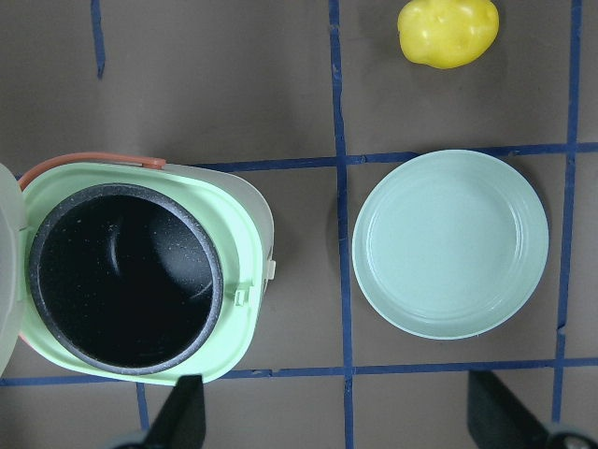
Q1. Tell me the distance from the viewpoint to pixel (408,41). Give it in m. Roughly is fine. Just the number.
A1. 0.40

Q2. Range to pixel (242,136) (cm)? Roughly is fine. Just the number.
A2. 46

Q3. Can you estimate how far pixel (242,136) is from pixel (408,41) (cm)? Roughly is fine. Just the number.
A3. 19

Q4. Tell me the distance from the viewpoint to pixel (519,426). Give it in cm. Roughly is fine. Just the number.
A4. 11

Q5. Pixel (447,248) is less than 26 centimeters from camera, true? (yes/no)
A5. no

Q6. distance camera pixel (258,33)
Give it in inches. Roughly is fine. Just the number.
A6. 17

